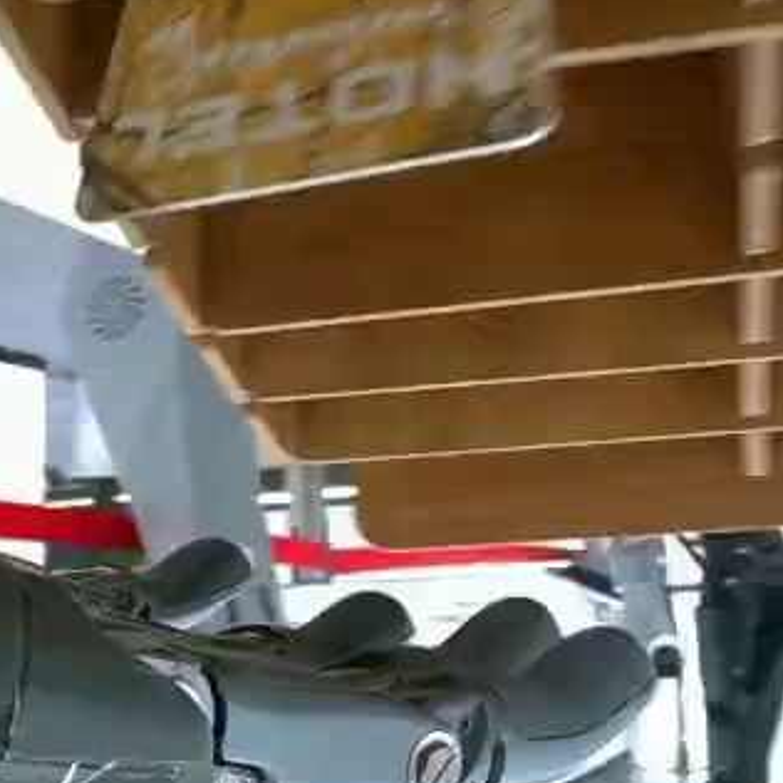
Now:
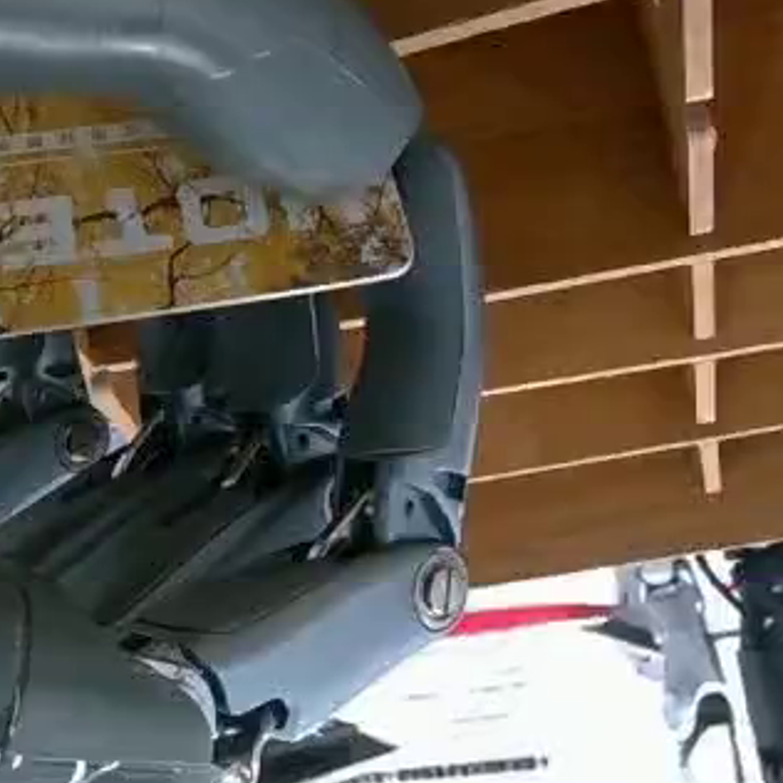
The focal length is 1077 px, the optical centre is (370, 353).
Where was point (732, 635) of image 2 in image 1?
[690, 590]
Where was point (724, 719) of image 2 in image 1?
[674, 672]
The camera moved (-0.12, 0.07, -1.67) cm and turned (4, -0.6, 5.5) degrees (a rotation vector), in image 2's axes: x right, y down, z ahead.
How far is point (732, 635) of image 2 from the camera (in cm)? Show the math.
Match in image 1: (690, 590)
Lens distortion: small
With the camera's turn undone = (690, 590) rotated by (-4, 0.6, -5.5) degrees = (733, 638)
Shift in y = 638 - 635 = 3 px, too small to triangulate
Depth by eye ~ 200.3 cm
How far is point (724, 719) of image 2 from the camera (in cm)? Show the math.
Match in image 1: (674, 672)
Lens distortion: small
With the camera's turn undone = (674, 672) rotated by (-4, 0.6, -5.5) degrees = (727, 724)
Shift in y = 724 - 719 = 5 px, too small to triangulate
Depth by eye ~ 186.0 cm
